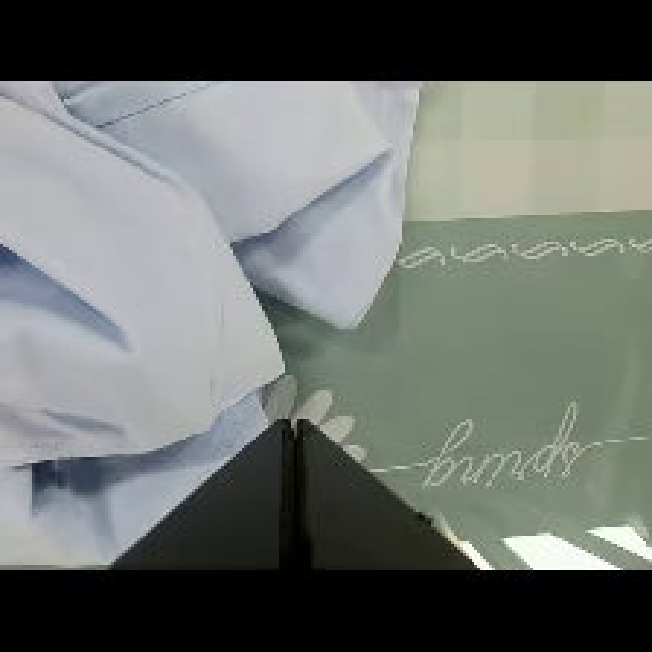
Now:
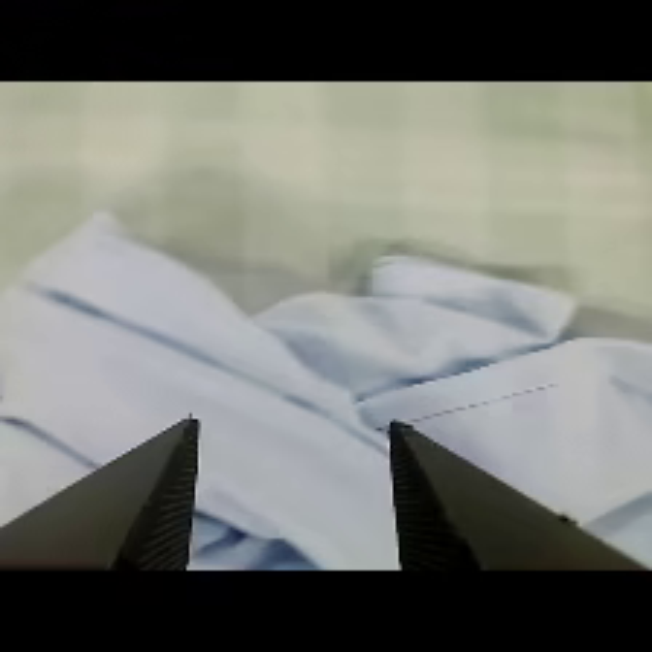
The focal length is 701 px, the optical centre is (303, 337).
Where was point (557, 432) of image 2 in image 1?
[291, 122]
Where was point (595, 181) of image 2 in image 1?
out of view
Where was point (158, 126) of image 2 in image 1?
out of view
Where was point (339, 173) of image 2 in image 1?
out of view
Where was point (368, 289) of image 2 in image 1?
out of view
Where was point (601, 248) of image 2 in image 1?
out of view
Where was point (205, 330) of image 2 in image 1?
out of view
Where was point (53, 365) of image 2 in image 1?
out of view
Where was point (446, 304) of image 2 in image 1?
out of view
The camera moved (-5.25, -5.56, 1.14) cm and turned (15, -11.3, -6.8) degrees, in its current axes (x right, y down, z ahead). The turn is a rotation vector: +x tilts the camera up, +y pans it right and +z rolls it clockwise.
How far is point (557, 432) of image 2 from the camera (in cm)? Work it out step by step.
Same point in image 1: (291, 122)
Lens distortion: small
Corrected for the turn = (291, 122) rotated by (-15, 11.3, 6.8) degrees = (443, 318)
Disparity in x = 443 - 557 = -114 px
Pixels from centre = 443 - 303 = 140 px
Depth = (focal length * move right - pixels from centre * move ahead) / disparity = (701 * (-5.25) - 140 * 1.14) / (-114) = (-3680.25 - 159.6) / (-114) = -3839.85 / (-114) = 33.7 cm
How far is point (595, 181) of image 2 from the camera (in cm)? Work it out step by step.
Same point in image 1: out of view, so can't triangulate
Estimated depth: about 34.9 cm
